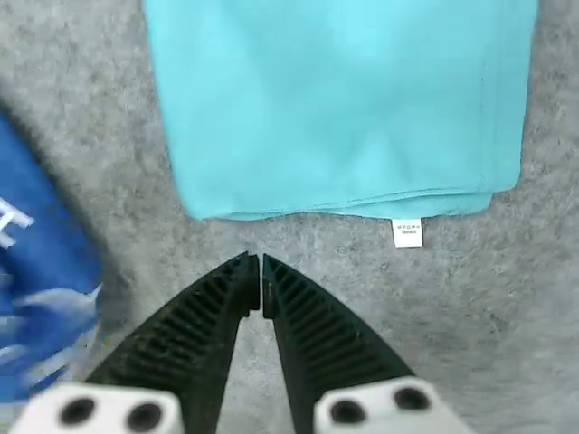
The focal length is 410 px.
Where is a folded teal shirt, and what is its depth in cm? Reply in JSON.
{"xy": [335, 100], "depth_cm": 19.2}
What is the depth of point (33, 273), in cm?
19.6
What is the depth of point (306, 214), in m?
0.224
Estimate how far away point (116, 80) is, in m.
0.205
